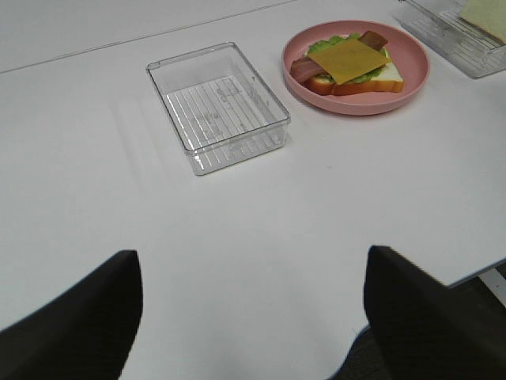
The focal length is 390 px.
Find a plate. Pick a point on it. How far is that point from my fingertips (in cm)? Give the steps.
Where the fingertips would meet: at (251, 275), depth ≈ 12.1 cm
Plate: at (408, 55), depth ≈ 58.7 cm
Forward = object depth − fingertip depth = 58.7 − 12.1 = 46.6 cm
Right of the fingertips ≈ 23.4 cm
Down from the fingertips ≈ -20.7 cm
Total distance = √(forward² + right² + down²) = √(46.6² + 23.4² + (-20.7)²) = 56.1 cm
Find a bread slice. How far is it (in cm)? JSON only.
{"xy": [389, 81], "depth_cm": 54.3}
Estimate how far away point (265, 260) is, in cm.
39.7
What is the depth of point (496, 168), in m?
0.466
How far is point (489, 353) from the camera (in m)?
0.065
